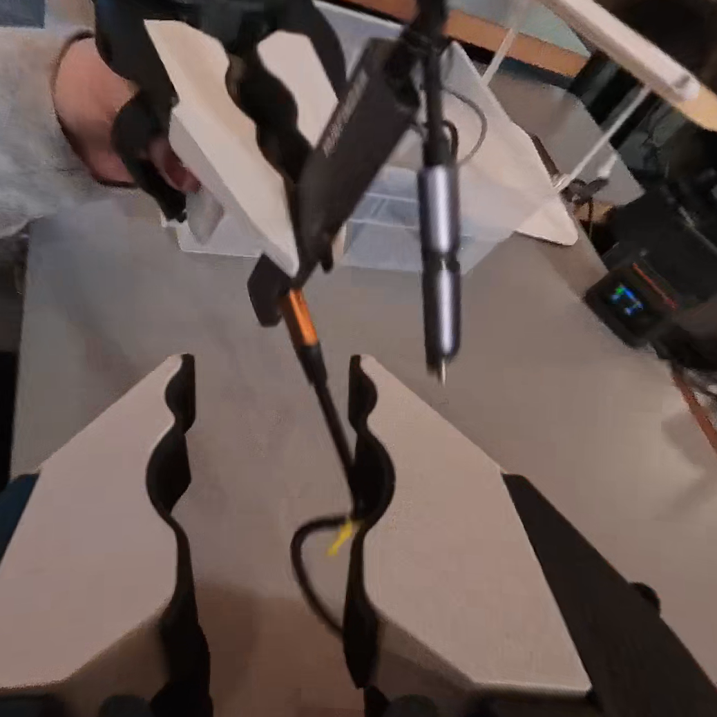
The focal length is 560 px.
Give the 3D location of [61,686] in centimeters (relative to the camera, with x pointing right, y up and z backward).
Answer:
(-3.4, -3.7, -5.5)

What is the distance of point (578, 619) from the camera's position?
72 mm

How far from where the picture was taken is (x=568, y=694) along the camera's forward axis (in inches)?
2.49

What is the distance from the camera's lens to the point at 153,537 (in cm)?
7.6

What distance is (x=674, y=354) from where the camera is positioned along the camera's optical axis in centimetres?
62.3

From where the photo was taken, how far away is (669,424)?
1.803 feet

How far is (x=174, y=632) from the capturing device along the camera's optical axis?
66 millimetres

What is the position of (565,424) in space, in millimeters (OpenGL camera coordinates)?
(161, -58, -483)

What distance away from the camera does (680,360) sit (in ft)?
2.031

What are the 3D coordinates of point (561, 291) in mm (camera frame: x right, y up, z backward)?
(192, 60, -603)

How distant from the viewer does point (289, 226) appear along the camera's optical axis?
0.177 m

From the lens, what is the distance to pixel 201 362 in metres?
0.350
